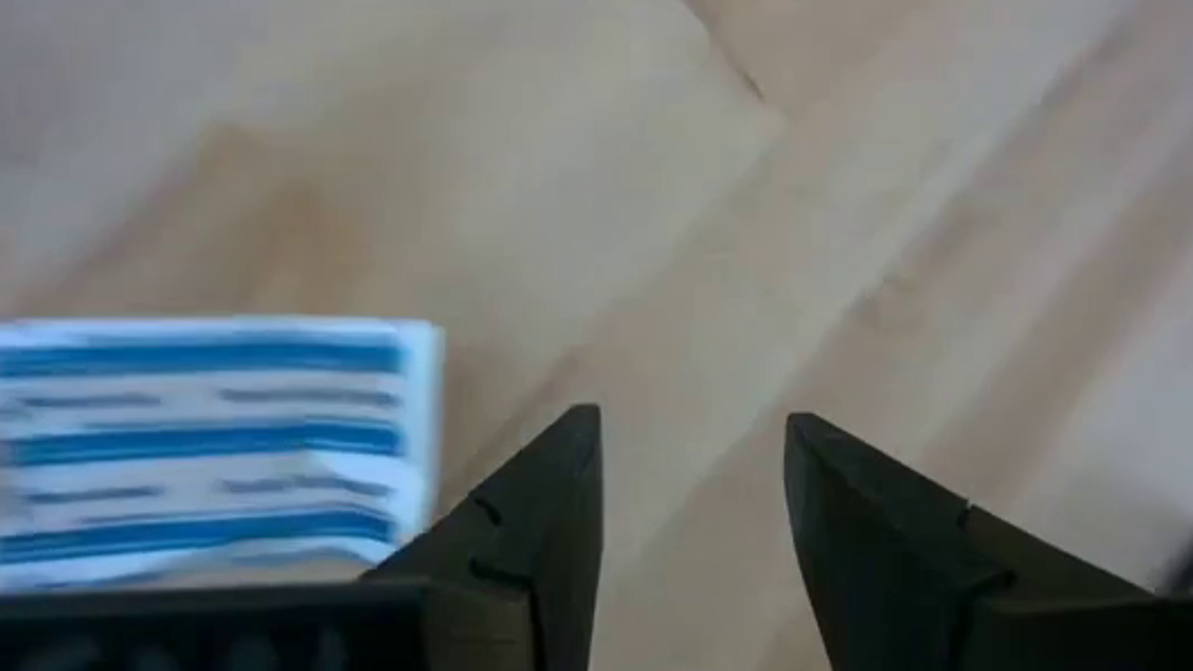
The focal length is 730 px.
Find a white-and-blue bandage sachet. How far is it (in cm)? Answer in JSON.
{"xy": [211, 443], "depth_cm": 15.0}
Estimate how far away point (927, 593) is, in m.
0.065
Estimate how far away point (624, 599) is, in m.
0.178
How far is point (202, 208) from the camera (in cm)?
14.9
